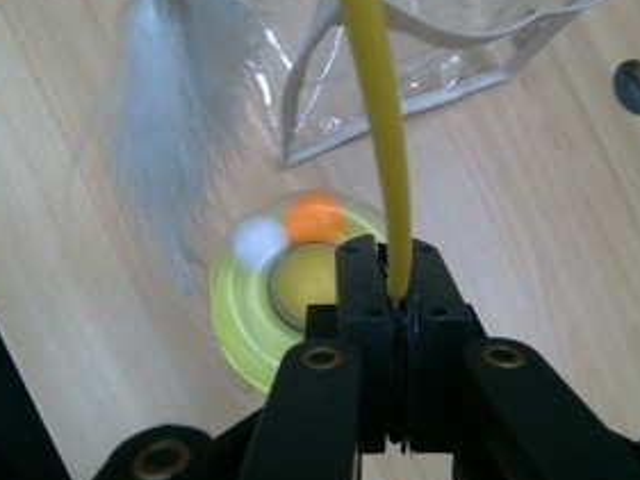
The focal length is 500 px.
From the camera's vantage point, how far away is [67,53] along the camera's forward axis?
33.9cm

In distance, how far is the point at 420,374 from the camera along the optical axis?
8.1 centimetres

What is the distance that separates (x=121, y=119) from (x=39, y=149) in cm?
5.5

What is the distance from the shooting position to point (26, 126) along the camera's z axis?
33.0cm

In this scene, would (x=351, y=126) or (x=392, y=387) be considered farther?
(x=351, y=126)

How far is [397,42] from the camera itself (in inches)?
14.80

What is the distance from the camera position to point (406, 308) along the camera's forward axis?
8.7 centimetres

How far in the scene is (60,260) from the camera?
325 mm

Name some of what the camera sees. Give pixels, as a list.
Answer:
- white feather (160, 114)

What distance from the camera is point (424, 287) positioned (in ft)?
0.297

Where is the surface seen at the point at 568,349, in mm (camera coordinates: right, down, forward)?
(193, 85, 374)

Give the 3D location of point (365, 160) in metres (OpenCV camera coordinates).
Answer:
(0.034, -0.059, 0.365)

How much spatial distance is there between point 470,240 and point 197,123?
21.6 centimetres

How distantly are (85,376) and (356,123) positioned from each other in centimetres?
24.9

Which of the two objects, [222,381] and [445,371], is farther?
[222,381]

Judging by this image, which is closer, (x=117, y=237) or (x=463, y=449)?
(x=463, y=449)

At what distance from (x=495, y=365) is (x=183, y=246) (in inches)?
11.57

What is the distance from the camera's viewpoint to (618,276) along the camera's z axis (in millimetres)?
387
